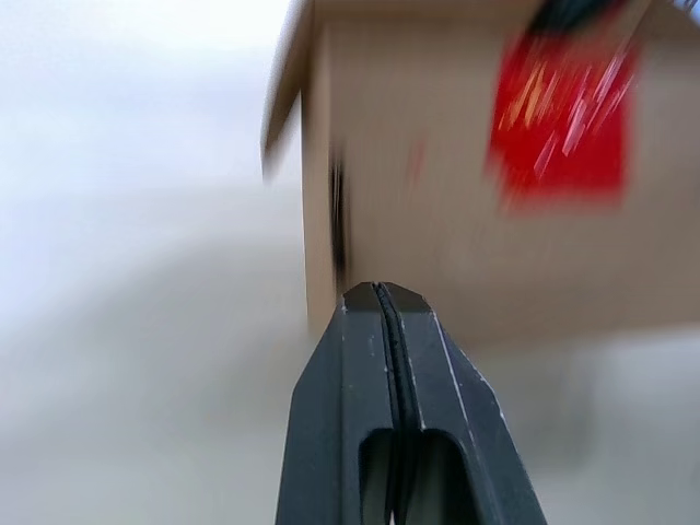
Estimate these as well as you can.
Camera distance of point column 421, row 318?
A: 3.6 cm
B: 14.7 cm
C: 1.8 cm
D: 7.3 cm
D
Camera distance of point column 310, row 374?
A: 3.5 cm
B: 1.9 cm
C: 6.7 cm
C
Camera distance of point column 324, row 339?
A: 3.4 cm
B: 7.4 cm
B
